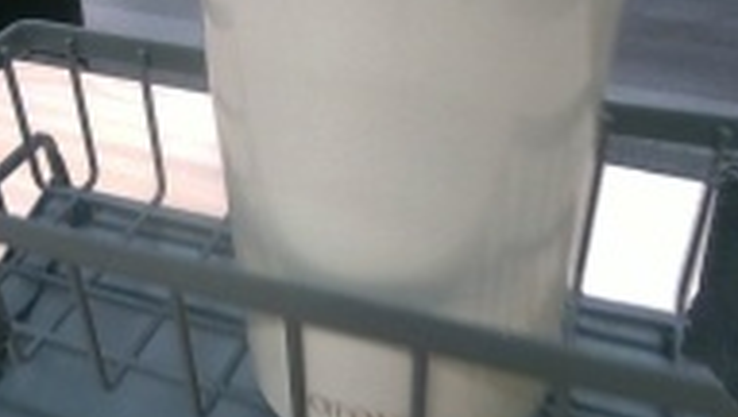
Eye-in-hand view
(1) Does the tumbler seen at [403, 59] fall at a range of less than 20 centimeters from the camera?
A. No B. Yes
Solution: B
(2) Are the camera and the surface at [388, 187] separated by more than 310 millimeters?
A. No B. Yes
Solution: A
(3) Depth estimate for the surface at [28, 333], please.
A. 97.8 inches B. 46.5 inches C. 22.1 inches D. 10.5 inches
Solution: D
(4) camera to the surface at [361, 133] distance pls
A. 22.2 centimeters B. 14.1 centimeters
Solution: B
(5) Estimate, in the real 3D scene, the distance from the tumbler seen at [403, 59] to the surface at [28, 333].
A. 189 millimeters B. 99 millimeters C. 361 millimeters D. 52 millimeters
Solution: A
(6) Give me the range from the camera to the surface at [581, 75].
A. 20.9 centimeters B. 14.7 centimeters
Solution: B
